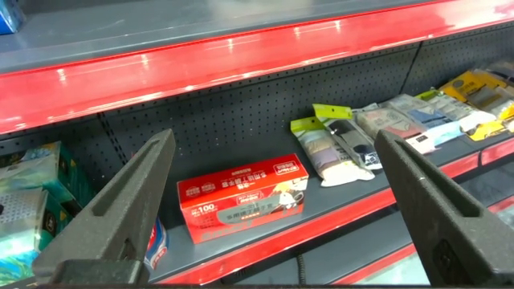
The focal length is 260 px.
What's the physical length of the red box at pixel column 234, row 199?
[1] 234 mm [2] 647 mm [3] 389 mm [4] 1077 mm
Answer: 1
